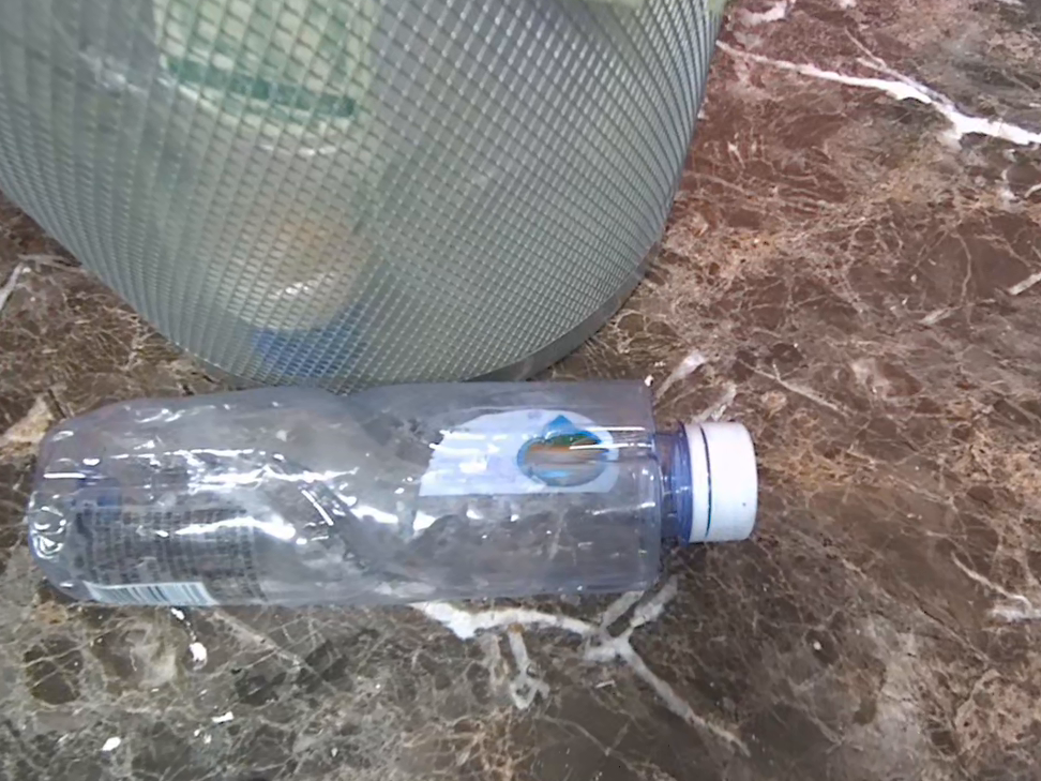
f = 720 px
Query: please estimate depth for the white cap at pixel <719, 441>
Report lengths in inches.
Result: Estimated at 7.7in.
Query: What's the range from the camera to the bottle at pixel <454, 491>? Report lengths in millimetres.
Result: Roughly 178mm.
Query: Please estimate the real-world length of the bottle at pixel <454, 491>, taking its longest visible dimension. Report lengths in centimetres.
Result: It comes to about 17.8cm.
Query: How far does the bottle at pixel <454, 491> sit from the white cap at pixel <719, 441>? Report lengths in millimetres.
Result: Close to 71mm.
